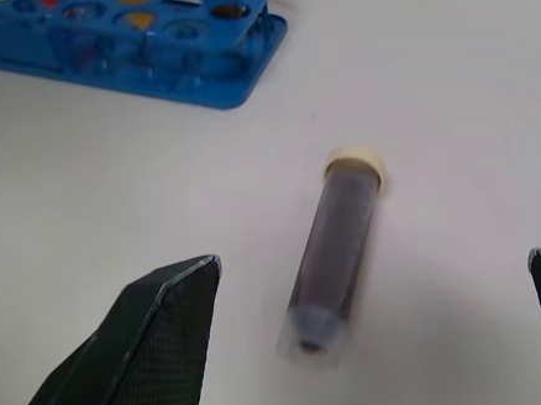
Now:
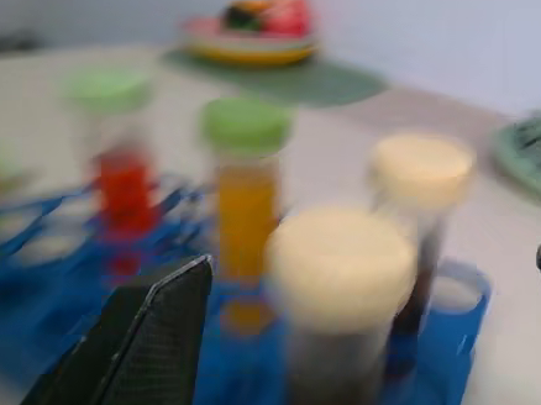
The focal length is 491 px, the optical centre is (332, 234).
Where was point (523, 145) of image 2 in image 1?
out of view
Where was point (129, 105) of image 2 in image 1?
out of view
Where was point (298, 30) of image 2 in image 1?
out of view
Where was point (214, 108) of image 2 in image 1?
out of view
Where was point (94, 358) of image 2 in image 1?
on the gripper
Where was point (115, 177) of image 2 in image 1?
out of view
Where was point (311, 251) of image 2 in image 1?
out of view
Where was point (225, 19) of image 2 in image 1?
out of view
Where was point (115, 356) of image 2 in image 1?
on the gripper
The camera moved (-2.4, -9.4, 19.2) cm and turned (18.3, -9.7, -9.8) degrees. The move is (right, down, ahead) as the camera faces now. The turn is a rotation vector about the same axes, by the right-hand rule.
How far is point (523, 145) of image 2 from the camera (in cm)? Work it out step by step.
Same point in image 1: out of view, so can't triangulate
Estimated depth ≈ 46.5 cm
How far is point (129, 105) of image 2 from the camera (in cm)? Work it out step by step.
Same point in image 1: out of view, so can't triangulate
Estimated depth ≈ 19.9 cm
